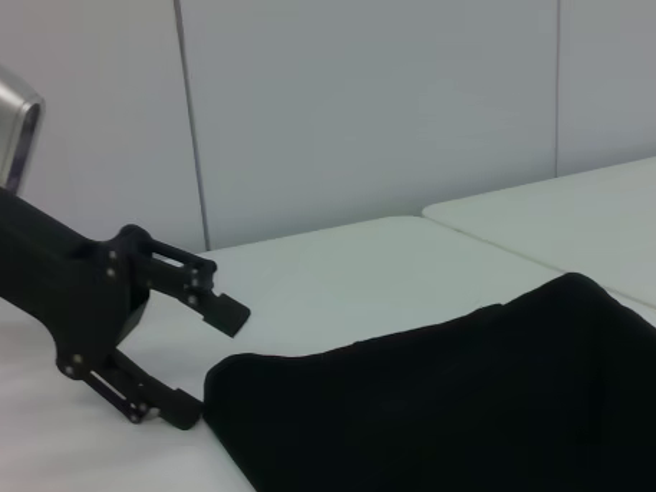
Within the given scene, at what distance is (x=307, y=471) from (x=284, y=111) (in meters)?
0.459

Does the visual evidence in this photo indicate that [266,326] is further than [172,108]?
No

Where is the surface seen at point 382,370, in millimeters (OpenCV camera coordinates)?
(30, 70, 485)

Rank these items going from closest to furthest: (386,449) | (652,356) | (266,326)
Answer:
(386,449) → (652,356) → (266,326)

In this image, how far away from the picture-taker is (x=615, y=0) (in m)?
0.907

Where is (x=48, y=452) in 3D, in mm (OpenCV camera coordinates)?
(-143, 106, 453)

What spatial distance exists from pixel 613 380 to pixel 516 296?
0.145 meters

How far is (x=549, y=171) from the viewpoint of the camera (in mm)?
939

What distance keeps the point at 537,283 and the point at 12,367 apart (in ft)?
1.185

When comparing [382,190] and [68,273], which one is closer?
[68,273]

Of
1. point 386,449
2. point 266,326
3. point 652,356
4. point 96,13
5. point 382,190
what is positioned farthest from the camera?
point 382,190

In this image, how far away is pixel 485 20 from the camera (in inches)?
33.59

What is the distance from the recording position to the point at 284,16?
2.529 feet

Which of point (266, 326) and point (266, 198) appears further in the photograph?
point (266, 198)

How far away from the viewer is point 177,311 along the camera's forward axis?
631 mm

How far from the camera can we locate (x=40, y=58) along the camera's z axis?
0.703m

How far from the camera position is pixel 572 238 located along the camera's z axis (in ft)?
2.360

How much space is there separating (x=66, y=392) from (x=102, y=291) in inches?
4.36

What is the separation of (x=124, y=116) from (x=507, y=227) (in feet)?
1.129

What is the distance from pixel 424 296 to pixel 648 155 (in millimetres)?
490

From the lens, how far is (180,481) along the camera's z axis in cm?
41.5

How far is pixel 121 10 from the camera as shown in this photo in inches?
28.18

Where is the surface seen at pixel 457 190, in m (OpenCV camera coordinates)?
(0.134, -0.058, 0.899)
